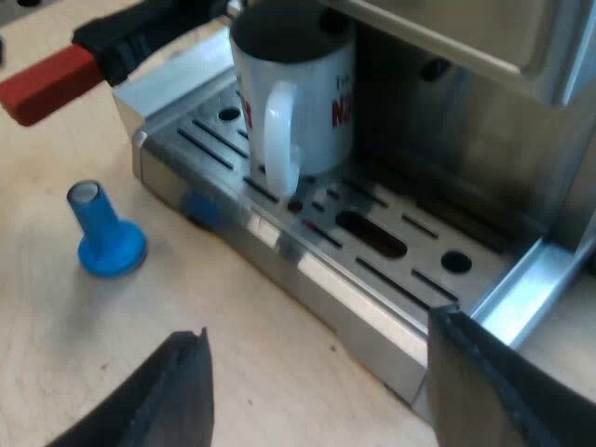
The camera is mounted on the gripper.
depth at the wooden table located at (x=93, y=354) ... 395 millimeters
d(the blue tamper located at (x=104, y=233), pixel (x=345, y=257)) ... 179 millimeters
